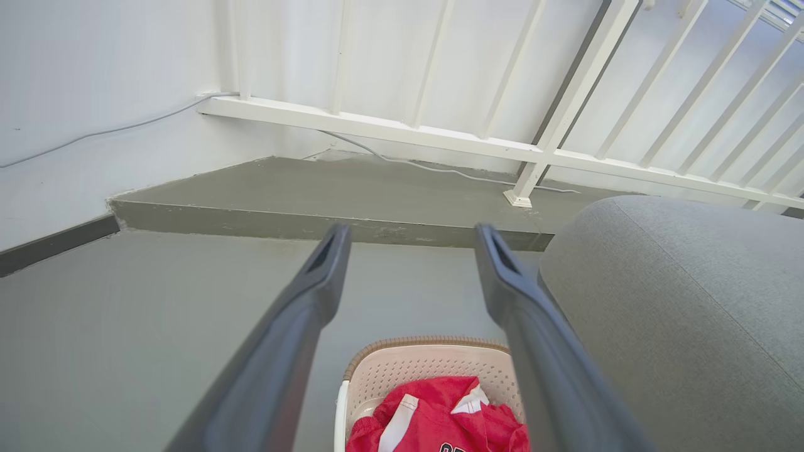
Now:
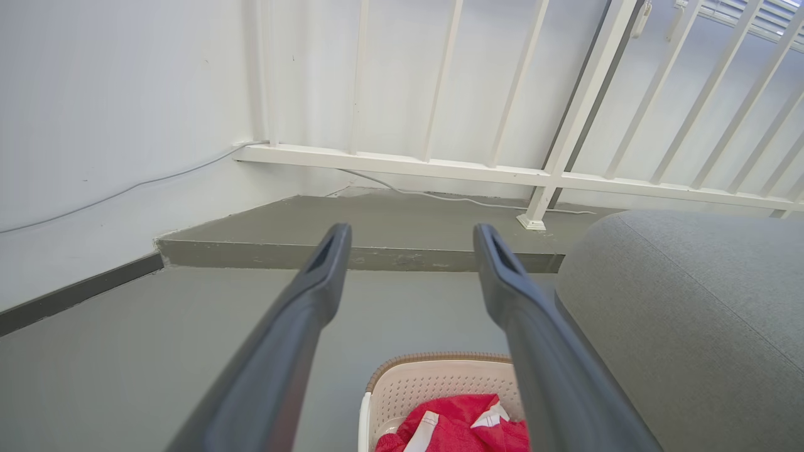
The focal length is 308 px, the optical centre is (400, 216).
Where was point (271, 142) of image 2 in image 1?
[242, 94]
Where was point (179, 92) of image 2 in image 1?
[130, 27]
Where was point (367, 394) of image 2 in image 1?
[344, 383]
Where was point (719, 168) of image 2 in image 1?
[706, 156]
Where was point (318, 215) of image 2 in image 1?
[294, 180]
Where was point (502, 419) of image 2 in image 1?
[483, 404]
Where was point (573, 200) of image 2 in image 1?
[558, 177]
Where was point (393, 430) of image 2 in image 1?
[370, 412]
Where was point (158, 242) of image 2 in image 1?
[111, 203]
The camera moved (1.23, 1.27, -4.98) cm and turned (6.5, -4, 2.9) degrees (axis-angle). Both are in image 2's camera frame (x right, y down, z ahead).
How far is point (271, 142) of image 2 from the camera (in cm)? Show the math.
Same point in image 1: (242, 94)
Lens distortion: small
Without the rotation = (242, 94) rotated by (-6.5, 4, -2.9) degrees = (269, 143)
Parallax in x = 269 - 271 = -2 px, too small to triangulate
Estimated depth ≈ 73.3 cm
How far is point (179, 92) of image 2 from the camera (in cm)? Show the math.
Same point in image 1: (130, 27)
Lens distortion: too large to triangulate
Estimated depth ≈ 56.6 cm
